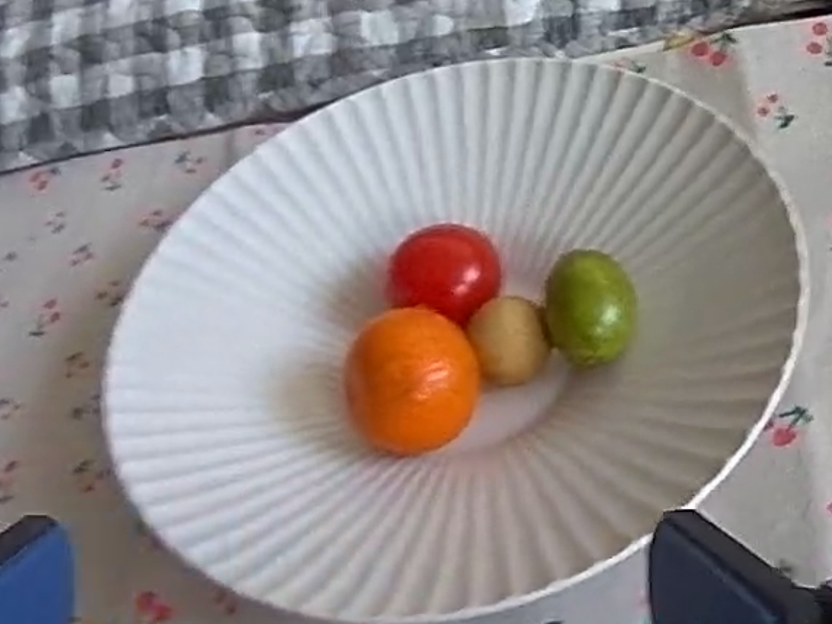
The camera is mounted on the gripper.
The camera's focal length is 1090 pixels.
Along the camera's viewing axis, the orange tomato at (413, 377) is 12.2in out.
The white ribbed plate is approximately 8.3in in width.
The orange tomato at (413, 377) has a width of 1.5in.
